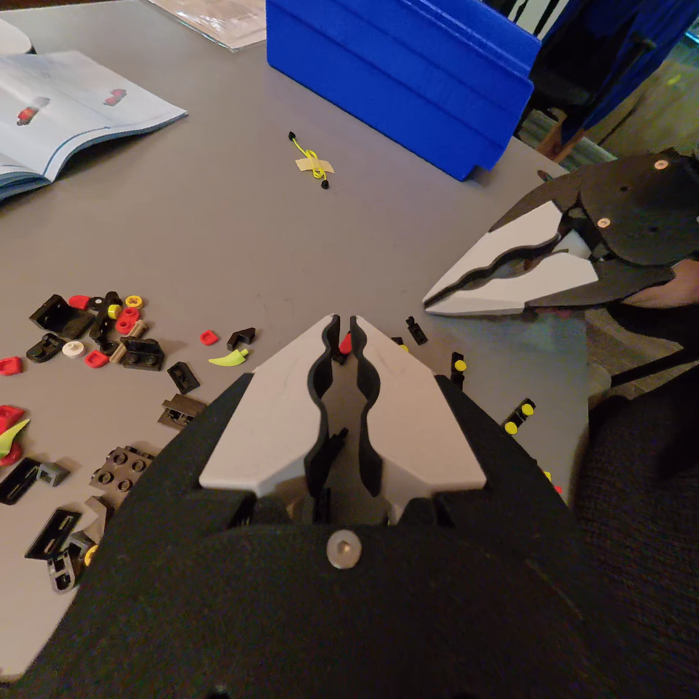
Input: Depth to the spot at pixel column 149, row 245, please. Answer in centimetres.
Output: Looks like 18.5cm.
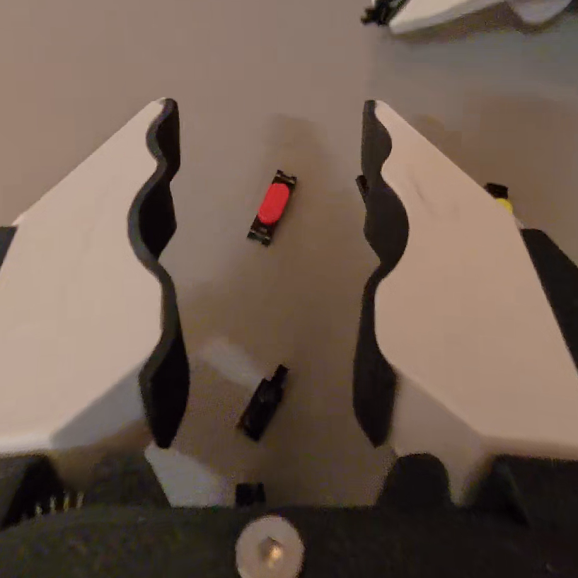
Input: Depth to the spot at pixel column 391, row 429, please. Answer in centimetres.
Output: Looks like 8.0cm.
